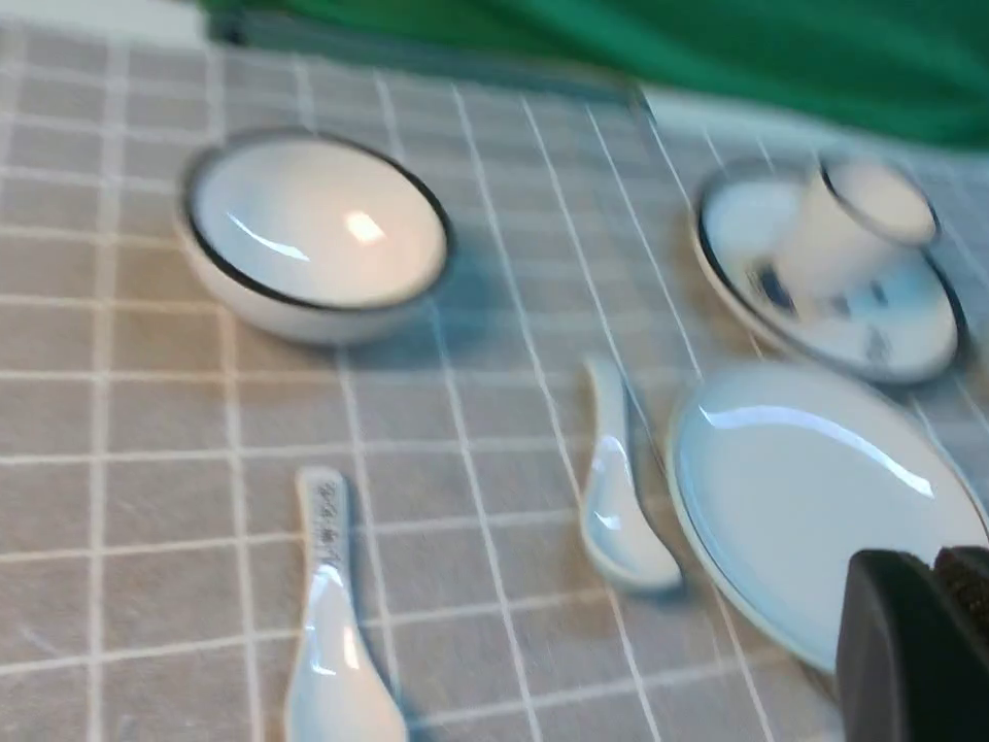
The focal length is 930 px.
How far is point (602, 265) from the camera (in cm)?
53.2
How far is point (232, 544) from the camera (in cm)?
34.9
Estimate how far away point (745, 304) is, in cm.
53.1
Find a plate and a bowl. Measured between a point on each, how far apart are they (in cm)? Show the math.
Plate: pixel (812, 480), depth ≈ 47.3 cm
Bowl: pixel (313, 225), depth ≈ 43.5 cm
Gap across the image ≈ 27.3 cm
Depth gap = 47.3 - 43.5 = 3.8 cm
Distance = √(gap across the image² + depth gap²) = √(27.3² + 3.8²) = 27.6 cm
